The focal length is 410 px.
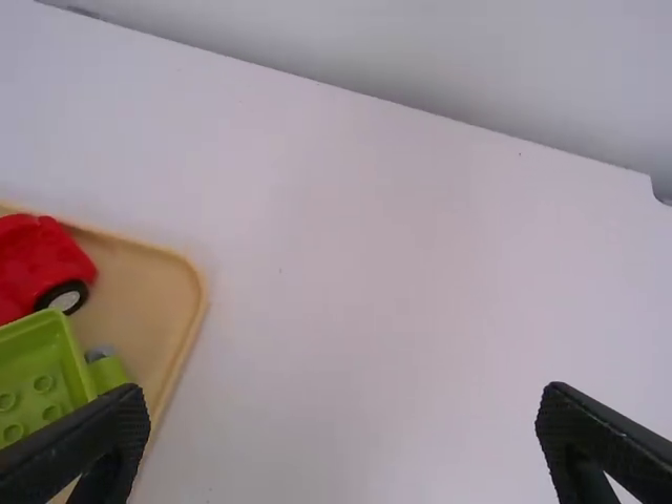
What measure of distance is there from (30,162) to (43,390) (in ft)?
0.574

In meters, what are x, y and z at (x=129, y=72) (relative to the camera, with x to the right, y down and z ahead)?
(-0.181, -0.154, 0.342)

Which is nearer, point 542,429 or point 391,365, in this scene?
point 542,429

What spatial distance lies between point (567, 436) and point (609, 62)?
0.341 m

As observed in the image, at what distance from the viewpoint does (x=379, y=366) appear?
25.4cm

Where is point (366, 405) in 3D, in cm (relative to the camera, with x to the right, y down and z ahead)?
(1.3, 8.9, 24.2)

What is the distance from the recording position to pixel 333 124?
0.347m

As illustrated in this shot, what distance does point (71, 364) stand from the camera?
0.194 m

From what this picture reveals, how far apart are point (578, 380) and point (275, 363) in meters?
0.197

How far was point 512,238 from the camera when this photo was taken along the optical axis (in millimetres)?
316

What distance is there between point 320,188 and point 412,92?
0.483 ft

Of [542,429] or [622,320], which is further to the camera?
[622,320]

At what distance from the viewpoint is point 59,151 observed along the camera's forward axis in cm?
29.5

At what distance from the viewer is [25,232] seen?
228 millimetres

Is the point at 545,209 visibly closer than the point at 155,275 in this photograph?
No

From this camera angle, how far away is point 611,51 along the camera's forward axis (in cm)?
31.1

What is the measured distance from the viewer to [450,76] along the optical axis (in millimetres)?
359

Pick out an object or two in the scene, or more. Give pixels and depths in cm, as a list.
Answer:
- green block (37,384): 20.0 cm
